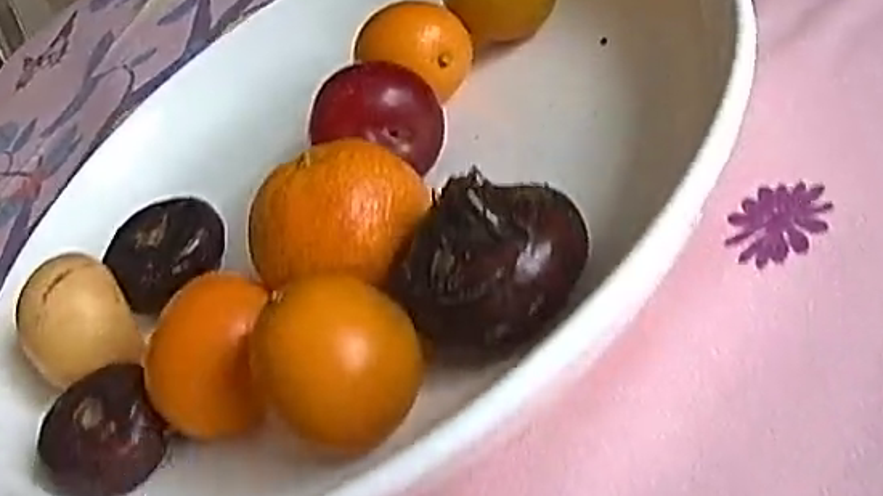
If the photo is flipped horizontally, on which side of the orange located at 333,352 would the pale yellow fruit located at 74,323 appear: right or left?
right
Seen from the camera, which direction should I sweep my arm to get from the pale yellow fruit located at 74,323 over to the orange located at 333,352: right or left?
right
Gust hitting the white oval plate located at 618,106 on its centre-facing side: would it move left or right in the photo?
right
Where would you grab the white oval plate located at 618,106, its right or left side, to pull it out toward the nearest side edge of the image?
right
